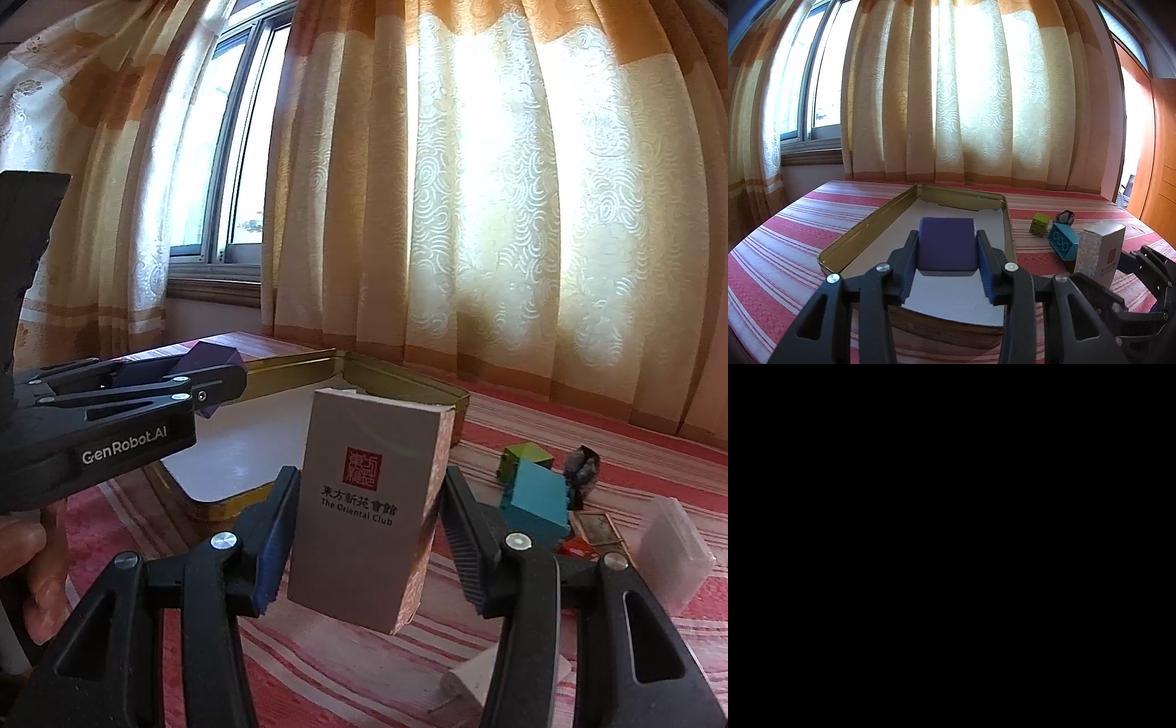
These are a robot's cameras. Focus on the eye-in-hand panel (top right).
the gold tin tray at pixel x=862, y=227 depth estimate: 21 cm
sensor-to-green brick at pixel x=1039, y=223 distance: 29 cm
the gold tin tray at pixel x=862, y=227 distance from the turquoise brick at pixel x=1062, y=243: 29 cm
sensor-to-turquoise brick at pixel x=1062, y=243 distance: 21 cm
